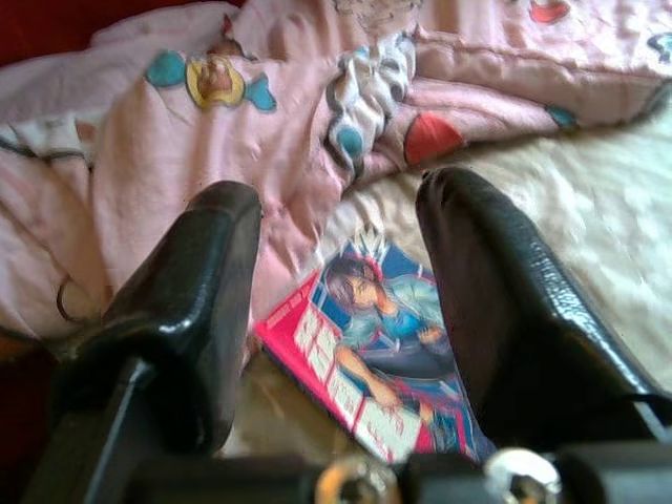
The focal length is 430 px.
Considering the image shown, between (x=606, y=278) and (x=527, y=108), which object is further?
(x=527, y=108)

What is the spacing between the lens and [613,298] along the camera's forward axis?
37.0 cm

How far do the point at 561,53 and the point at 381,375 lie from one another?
52.5 cm

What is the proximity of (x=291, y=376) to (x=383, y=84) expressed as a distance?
306 mm

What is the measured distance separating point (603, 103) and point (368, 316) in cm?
39.2

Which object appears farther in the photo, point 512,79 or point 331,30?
point 331,30

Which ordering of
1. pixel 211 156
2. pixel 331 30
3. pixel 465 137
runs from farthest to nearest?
pixel 331 30
pixel 465 137
pixel 211 156

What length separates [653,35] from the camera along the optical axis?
0.582 meters

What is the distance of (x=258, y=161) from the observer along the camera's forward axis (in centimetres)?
39.3

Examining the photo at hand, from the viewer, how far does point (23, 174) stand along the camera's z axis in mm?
388

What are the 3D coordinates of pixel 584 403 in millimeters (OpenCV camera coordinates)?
(39, 24, 64)

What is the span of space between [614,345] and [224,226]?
6.5cm

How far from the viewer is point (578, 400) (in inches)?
2.56

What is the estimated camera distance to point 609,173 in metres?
0.464

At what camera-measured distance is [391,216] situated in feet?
1.408

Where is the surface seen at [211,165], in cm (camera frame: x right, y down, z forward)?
(-10.8, -7.4, 37.8)

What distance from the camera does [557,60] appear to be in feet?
1.586

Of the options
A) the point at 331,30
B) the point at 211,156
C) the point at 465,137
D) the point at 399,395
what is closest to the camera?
the point at 399,395

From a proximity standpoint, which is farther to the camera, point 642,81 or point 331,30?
point 331,30

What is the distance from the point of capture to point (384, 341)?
34.5cm

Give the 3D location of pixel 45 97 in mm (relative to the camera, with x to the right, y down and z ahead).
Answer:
(-307, -162, 450)

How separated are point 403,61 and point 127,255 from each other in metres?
0.353

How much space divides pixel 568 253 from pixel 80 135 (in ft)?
1.599
